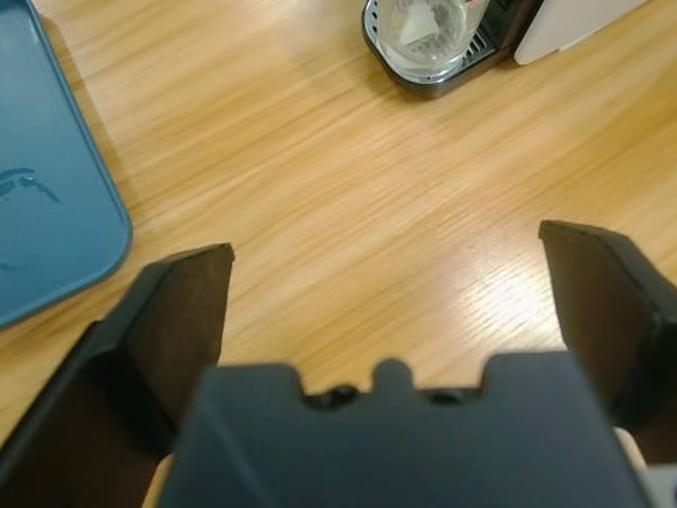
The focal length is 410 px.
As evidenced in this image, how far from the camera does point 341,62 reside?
32.0cm

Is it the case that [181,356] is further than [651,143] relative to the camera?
No

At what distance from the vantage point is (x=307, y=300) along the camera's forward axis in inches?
11.15

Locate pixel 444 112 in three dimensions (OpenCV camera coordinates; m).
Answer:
(0.080, -0.106, 0.311)

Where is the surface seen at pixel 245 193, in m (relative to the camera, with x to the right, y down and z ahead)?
(-0.064, -0.041, 0.299)

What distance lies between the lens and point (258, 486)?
44 millimetres

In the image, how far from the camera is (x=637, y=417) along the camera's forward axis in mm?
77

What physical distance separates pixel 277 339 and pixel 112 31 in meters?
0.255

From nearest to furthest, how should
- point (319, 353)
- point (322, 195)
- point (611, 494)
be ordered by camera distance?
point (611, 494), point (319, 353), point (322, 195)

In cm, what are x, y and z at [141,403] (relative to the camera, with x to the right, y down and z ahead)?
(-3.8, 2.9, 8.3)

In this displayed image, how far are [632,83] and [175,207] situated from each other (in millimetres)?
360

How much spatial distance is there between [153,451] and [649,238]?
339mm

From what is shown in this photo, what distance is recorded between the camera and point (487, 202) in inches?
11.66

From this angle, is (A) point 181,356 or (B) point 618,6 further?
(B) point 618,6

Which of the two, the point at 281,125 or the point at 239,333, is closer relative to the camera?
the point at 239,333

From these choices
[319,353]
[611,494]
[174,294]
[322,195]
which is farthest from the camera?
[322,195]

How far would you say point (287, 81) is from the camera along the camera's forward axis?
31.7 cm

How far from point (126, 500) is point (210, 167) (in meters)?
0.253

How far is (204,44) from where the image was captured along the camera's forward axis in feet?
1.061

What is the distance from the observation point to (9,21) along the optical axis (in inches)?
12.79

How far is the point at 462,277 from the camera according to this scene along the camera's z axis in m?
0.285

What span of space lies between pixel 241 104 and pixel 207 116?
25mm

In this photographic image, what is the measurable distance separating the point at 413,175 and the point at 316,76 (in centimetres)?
10.3
